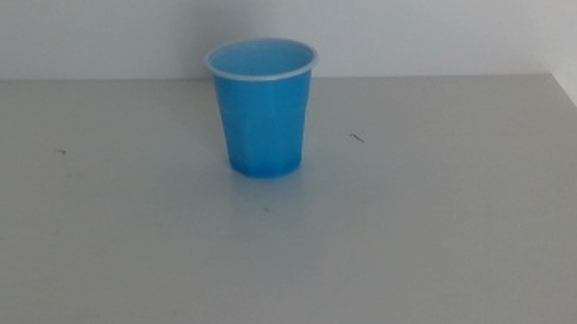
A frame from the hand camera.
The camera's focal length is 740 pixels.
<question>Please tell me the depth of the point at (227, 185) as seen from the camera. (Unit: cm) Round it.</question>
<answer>48 centimetres</answer>
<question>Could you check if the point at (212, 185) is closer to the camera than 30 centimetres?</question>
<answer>no</answer>
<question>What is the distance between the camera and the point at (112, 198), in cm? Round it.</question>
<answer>47 centimetres</answer>
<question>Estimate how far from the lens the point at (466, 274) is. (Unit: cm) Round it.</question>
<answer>39 centimetres</answer>
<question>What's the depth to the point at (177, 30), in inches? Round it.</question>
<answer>25 inches</answer>
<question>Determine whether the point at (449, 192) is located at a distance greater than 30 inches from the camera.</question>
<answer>no</answer>
